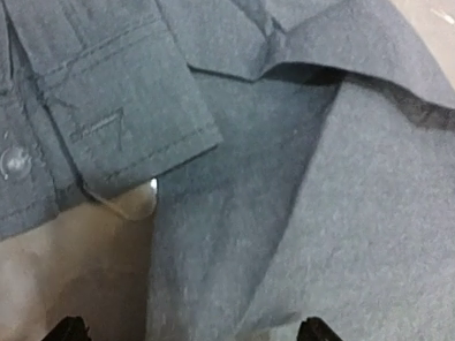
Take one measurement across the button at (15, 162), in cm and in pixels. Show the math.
Real size ~ 1.2 cm
Edge pixels: (15, 146), (15, 180)
Size in pixels = 180 - 146 = 34 px
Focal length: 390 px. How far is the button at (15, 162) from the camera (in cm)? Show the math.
Depth = focal length * real size / size in pixels = 390 * 1.2 / 34 = 13.8 cm
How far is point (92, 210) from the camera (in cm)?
13.0
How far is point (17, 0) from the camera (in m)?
0.139
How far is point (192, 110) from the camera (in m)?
0.139
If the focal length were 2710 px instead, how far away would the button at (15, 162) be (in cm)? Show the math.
Depth = focal length * real size / size in pixels = 2710 * 1.2 / 34 = 95.6 cm
